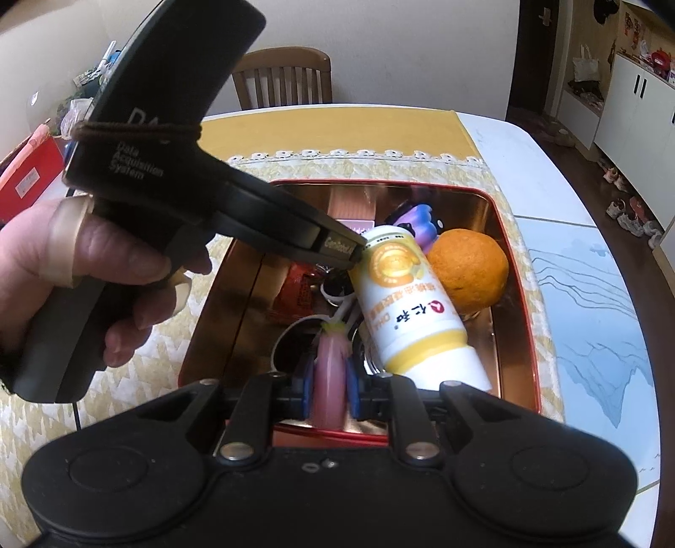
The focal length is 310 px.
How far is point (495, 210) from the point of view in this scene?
0.657 feet

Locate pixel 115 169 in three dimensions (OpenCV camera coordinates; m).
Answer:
(-0.068, -0.037, 0.077)

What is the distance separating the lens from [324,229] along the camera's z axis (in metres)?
0.125

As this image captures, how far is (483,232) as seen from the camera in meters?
0.225

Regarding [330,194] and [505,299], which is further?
[330,194]

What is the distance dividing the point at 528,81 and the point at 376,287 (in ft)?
10.205

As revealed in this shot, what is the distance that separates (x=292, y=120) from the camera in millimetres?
456

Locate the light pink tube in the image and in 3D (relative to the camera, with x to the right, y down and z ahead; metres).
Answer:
(330, 375), at (0.000, 0.036, 0.125)

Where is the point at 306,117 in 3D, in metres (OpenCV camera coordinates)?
(-0.040, -0.277, 0.458)

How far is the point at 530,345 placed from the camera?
13.9 centimetres

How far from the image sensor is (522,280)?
9.33 inches

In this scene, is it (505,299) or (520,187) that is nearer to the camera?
(505,299)

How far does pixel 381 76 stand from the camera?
3.193 feet

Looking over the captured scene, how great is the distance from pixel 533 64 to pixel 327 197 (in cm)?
302.5

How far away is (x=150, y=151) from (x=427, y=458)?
0.370 ft

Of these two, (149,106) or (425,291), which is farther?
(425,291)

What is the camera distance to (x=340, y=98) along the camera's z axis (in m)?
1.068

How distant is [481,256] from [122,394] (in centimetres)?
27.9
